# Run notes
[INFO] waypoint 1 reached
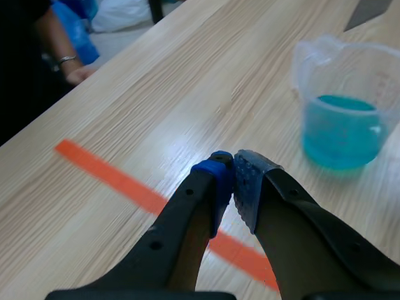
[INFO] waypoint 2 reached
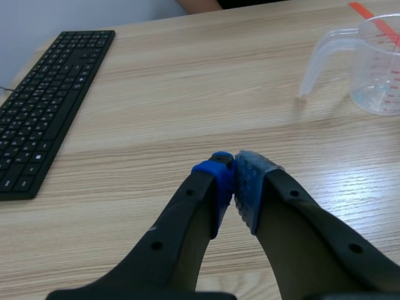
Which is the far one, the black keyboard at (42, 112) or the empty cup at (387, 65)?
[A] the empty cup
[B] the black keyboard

B

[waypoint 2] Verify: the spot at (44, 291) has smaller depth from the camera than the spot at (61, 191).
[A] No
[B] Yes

B

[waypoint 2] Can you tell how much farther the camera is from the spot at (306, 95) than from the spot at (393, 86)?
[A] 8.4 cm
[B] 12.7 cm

A

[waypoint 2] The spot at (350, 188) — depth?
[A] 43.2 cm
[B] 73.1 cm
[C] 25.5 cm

C

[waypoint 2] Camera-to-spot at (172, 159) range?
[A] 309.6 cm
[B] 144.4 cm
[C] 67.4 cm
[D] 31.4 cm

D

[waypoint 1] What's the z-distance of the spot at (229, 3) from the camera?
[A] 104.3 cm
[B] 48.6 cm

B

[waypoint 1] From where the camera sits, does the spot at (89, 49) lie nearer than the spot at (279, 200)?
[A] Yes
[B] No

B

